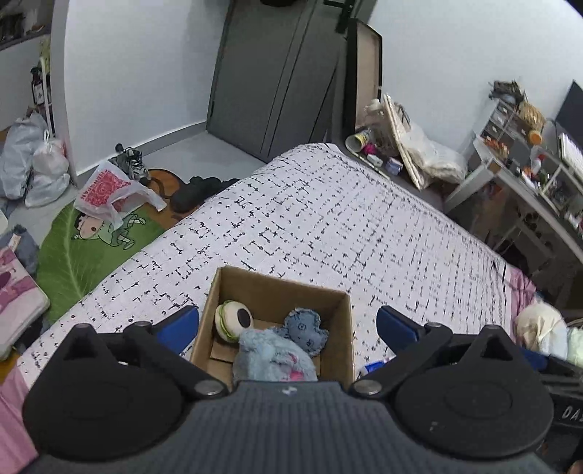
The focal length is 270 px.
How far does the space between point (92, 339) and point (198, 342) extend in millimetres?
176

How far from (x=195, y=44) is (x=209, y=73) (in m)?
0.250

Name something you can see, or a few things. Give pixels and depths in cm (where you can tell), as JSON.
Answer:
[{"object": "patterned bedspread", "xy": [328, 226], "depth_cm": 53.2}, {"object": "blue denim plush", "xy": [304, 328], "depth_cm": 33.3}, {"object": "green rug", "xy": [84, 251], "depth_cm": 82.9}, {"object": "brown cardboard box", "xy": [329, 295], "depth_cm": 31.8}, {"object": "fluffy light-blue plush", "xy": [271, 352], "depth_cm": 27.1}, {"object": "cluttered desk", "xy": [532, 175]}]

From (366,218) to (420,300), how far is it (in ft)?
0.730

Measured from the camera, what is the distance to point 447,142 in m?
0.990

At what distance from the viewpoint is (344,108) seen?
837 mm

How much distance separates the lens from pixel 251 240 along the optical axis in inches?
18.38

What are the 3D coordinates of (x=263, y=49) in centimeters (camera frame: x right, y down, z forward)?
(-13.7, -104.2, 118.2)

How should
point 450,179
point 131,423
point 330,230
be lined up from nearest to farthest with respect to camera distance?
point 131,423 < point 330,230 < point 450,179

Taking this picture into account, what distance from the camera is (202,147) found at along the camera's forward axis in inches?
59.99

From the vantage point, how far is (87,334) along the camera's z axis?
0.235ft

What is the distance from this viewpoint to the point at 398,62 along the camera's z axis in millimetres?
925

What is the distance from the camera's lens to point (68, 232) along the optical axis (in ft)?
2.779

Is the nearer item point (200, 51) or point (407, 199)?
point (407, 199)

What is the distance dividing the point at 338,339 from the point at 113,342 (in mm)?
265

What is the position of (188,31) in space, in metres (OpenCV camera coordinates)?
(-0.521, -1.097, 1.011)

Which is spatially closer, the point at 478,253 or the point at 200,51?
the point at 478,253

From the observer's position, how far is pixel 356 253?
1.645ft
